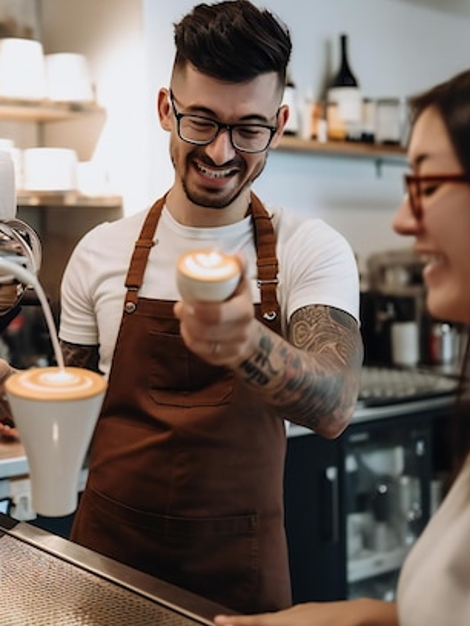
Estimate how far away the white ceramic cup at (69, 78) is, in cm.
322.5
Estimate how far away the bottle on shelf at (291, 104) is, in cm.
371.1
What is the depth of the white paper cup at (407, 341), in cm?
407.4
